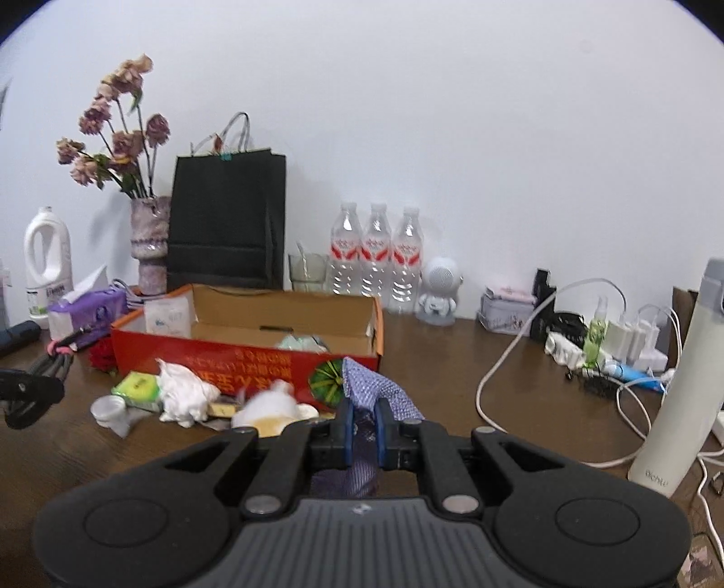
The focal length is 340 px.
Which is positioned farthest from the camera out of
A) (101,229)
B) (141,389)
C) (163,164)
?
(101,229)

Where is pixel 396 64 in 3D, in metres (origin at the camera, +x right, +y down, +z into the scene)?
(0.070, -0.571, 0.572)

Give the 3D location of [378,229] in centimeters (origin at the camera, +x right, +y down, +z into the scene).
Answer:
(3.0, -19.6, 66.7)

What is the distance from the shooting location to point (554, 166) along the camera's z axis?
59.5 centimetres

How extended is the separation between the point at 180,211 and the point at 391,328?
51.5 cm

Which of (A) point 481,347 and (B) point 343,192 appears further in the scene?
(B) point 343,192

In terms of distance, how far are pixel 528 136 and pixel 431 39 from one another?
1.023 ft

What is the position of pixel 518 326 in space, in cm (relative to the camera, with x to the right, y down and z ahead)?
(31.8, 0.3, 64.5)

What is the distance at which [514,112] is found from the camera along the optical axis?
57.1 centimetres

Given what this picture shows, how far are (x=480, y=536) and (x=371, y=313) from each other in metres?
0.502

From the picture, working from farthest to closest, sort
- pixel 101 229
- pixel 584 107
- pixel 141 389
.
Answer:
pixel 101 229
pixel 584 107
pixel 141 389

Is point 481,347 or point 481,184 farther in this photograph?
point 481,184

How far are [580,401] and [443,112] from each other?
0.610 meters

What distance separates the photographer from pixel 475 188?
64.3 cm

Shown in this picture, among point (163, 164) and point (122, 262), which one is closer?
point (163, 164)

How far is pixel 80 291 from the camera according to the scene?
1.319ft

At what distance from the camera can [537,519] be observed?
0.047 meters

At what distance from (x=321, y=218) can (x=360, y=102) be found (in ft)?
0.910

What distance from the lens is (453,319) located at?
68.8 centimetres

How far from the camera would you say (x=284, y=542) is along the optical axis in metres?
0.045

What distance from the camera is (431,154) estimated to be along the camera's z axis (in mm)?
633

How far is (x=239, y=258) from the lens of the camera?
64.0cm

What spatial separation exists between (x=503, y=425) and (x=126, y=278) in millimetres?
1030
